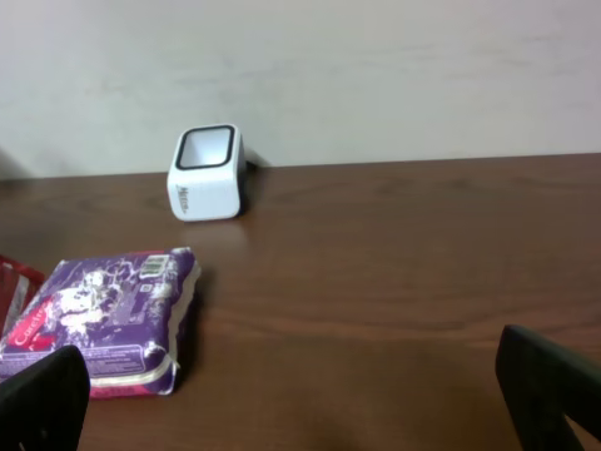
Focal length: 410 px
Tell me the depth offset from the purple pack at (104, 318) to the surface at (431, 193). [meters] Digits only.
0.226
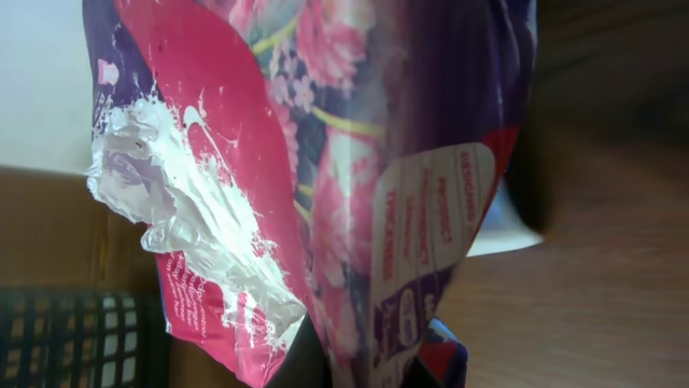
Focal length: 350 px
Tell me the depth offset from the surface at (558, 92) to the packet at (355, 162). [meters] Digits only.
-0.129
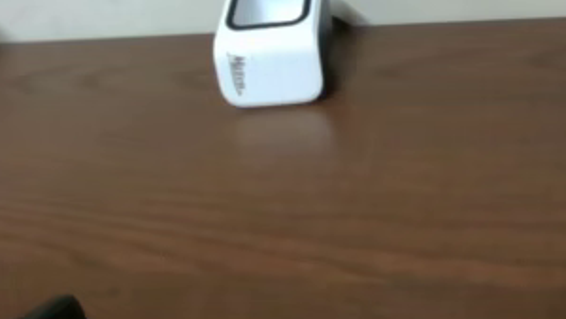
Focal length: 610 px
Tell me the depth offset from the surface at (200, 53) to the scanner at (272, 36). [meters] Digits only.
-0.166
